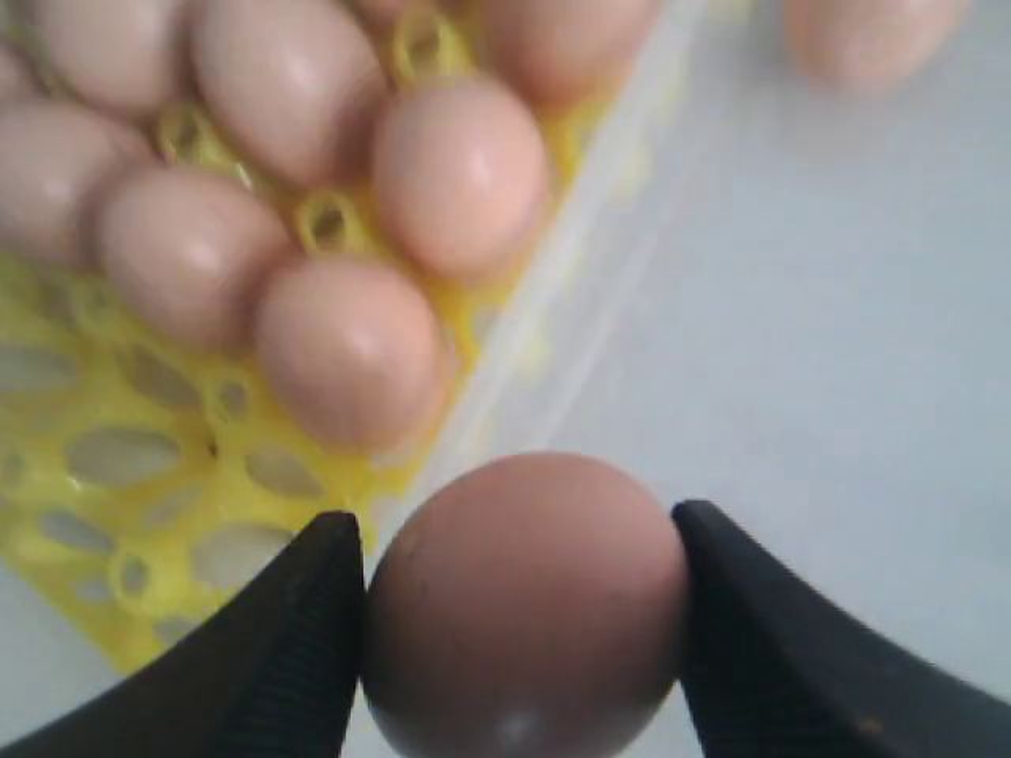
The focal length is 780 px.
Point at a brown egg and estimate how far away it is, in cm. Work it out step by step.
Location: (525, 624)
Endpoints: (370, 605), (686, 605)
Size in pixels = 686 - 370 = 316 px
Physical size ≈ 4.1 cm
Distance from the camera = focal length * physical size / size in pixels = 780 * 4.1 / 316 = 10.1 cm
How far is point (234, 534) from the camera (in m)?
0.207
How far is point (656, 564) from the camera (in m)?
0.098
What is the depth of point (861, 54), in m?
0.179
